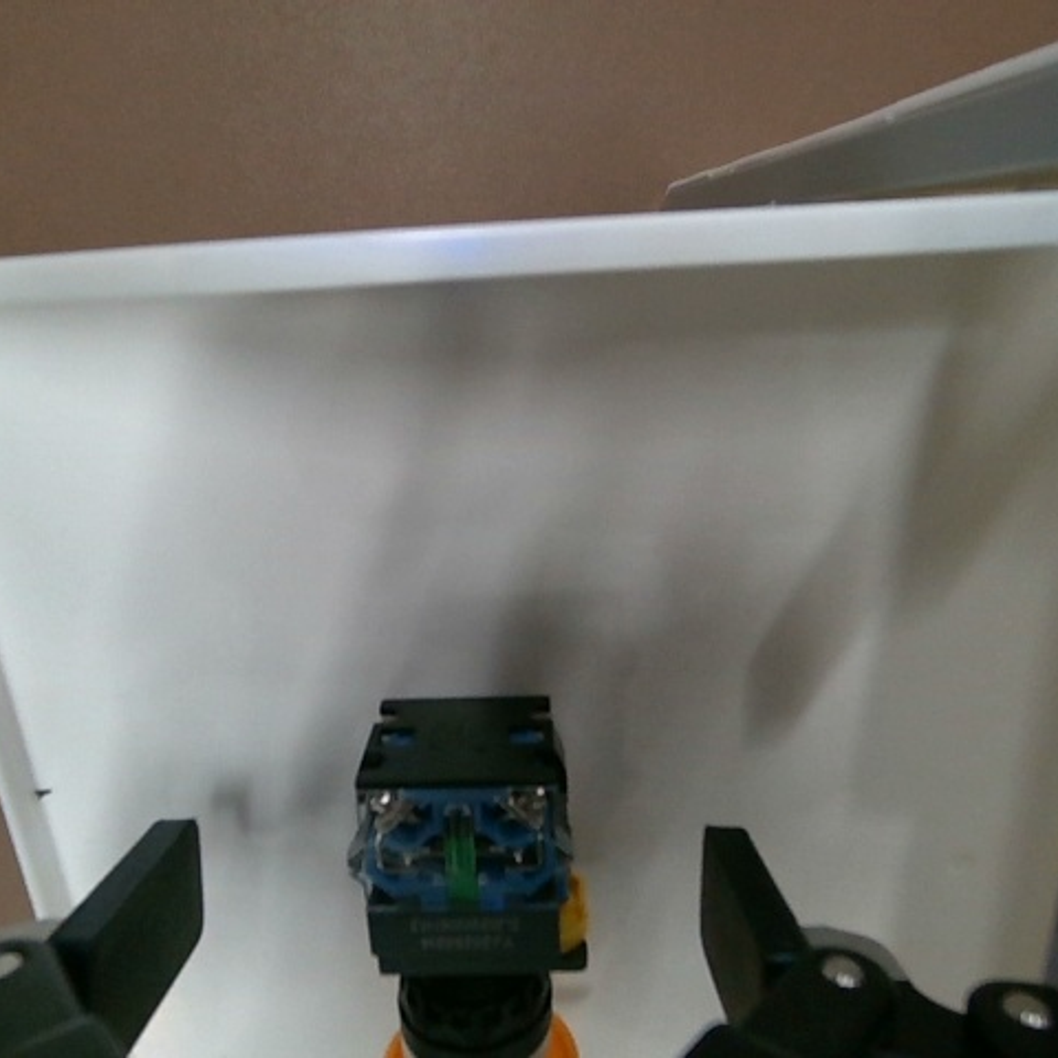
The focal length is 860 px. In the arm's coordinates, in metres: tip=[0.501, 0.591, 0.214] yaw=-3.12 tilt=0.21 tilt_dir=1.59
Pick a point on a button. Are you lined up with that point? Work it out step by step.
Button: pixel (459, 849)
Where the gripper would land: (458, 843)
Gap right in the picture ≈ 0.001 m
Gap up in the picture ≈ 0.016 m
Picture right, in the arm's axes = (cos(yaw), sin(yaw)) = (cos(-3.12), sin(-3.12)) = (-1.000, -0.022)
Picture up, in the arm's axes = (-sin(yaw), cos(yaw)) = (0.022, -1.000)
Move = gap right * picture right + gap up * picture up = 0.001 * (-1.000, -0.022) + 0.016 * (0.022, -1.000) = (-0.001, -0.016) m
New position = tip + move = (0.501, 0.591) + (-0.001, -0.016) = (0.500, 0.575) m
Length of the move = sqrt((-0.001)^2 + (-0.016)^2) = 0.016 m
Lined up (within 0.02 m)? 0.016 < 0.02, so yes
